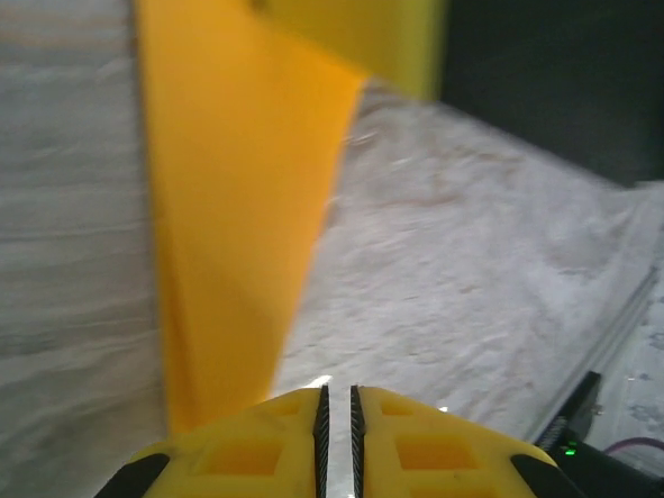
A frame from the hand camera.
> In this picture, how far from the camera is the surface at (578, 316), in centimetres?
30.5
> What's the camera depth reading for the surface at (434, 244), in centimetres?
14.8
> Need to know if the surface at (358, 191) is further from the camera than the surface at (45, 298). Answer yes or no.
yes
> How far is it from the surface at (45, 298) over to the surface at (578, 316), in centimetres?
32.2
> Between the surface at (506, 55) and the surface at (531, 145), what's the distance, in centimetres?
1.3
